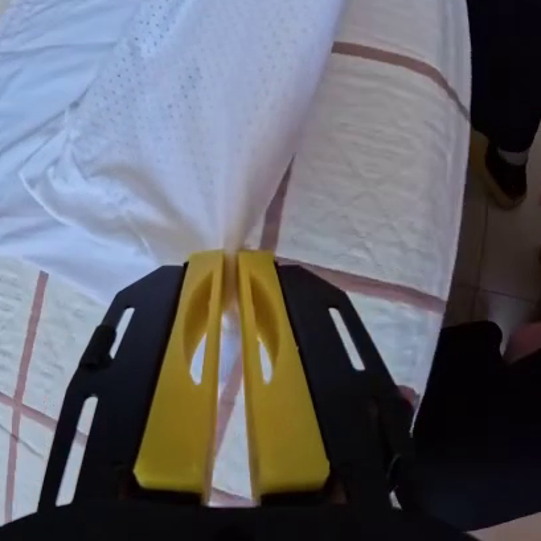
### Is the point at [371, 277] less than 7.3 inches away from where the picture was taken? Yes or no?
no

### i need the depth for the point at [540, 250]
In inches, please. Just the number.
30.3

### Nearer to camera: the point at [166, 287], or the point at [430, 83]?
point at [166, 287]

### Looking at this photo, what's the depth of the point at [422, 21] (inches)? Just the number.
10.7

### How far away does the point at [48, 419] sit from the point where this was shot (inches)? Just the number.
11.3

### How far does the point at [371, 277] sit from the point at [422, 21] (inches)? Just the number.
9.0

